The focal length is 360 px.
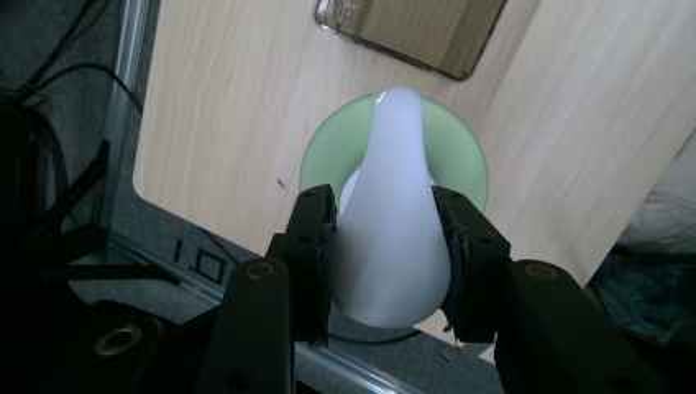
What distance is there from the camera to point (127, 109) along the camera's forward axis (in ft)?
4.093

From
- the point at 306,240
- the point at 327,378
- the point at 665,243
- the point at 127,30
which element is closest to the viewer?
the point at 306,240

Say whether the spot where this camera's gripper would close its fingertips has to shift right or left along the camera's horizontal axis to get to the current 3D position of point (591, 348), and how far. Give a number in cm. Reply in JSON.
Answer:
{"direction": "right", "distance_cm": 2.6}

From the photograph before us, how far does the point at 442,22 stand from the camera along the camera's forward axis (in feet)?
1.215

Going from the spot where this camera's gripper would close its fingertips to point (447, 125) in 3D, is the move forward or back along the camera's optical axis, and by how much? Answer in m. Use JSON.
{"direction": "forward", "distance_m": 0.036}

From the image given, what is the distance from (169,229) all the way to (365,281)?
1430 mm

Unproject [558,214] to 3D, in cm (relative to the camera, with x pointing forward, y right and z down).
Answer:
(39.3, 23.6, 2.0)

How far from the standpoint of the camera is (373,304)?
8.8 centimetres

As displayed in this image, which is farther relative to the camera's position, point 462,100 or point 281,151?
point 281,151

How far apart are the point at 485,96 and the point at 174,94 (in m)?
0.390

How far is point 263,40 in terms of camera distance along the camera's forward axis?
42.4 cm

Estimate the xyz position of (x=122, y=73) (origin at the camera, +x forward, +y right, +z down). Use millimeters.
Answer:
(1209, -768, -423)

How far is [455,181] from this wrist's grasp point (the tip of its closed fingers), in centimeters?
5.9

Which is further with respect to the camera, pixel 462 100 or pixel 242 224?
pixel 242 224

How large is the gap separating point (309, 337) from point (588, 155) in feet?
1.305

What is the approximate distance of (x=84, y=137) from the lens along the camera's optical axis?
1.332 metres

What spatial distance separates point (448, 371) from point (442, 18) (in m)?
1.188

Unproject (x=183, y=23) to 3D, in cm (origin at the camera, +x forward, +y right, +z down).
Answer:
(44.4, -20.5, -21.7)

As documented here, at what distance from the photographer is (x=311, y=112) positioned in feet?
1.417

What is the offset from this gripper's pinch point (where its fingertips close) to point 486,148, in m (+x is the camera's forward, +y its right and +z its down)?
(0.281, 0.145, -0.060)

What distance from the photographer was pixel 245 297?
0.064 meters

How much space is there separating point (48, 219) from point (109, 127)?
381 millimetres

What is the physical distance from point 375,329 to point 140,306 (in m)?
0.976

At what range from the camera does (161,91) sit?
1.563ft

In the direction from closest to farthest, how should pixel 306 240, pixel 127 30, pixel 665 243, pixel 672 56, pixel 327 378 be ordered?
pixel 306 240, pixel 672 56, pixel 665 243, pixel 127 30, pixel 327 378

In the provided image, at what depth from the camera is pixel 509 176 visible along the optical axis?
1.296 feet

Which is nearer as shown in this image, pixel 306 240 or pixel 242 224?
pixel 306 240
